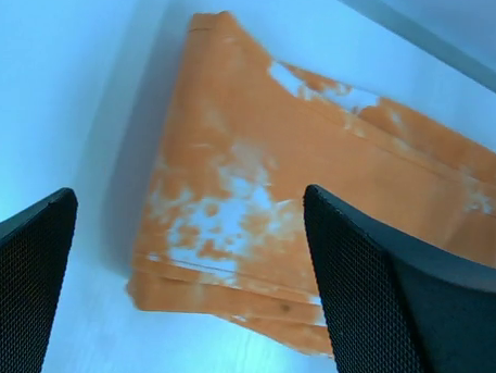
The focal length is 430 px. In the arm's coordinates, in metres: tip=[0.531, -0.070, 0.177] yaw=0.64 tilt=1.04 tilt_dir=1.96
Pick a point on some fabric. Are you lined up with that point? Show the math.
Fabric: at (261, 128)
Spot straight below the gripper: (97, 191)
Gap right in the picture: about 0.106 m
Gap up in the picture: about 0.044 m
Picture right, in the arm's axes = (cos(yaw), sin(yaw)) = (cos(0.64), sin(0.64)) = (0.802, 0.597)
Picture up, in the arm's axes = (-sin(yaw), cos(yaw)) = (-0.597, 0.802)
Move = gap right * picture right + gap up * picture up = 0.106 * (0.802, 0.597) + 0.044 * (-0.597, 0.802) = (0.059, 0.099) m
Goal = tip + move = (0.531, -0.070) + (0.059, 0.099) = (0.590, 0.029) m
Distance to move = sqrt(0.059^2 + 0.099^2) = 0.115 m
Lined up (within 0.02 m)? 0.115 >= 0.02, so no
